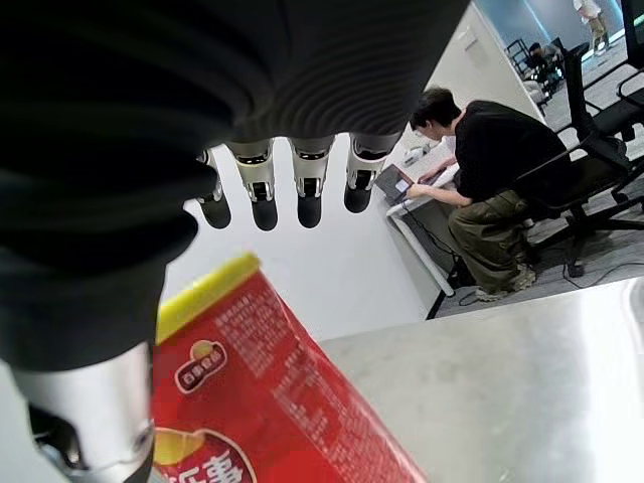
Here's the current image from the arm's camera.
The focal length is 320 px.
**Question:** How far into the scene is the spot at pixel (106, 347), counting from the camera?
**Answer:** In this image, the depth of the spot at pixel (106, 347) is roughly 2.2 inches.

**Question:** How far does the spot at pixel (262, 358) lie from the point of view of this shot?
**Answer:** Looking through the camera, the spot at pixel (262, 358) is about 5.0 inches away.

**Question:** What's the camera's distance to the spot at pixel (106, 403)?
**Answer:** The spot at pixel (106, 403) appears at a camera distance of 2.4 inches.

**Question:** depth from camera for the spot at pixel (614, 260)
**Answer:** Relative to the camera, the spot at pixel (614, 260) sits at a depth of 49.7 inches.

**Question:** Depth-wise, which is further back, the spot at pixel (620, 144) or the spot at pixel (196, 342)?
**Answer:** As for the spot at pixel (620, 144) and the spot at pixel (196, 342), the farther away is the spot at pixel (620, 144).

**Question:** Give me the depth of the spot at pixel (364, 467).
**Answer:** The spot at pixel (364, 467) sits 5.1 inches from the camera.

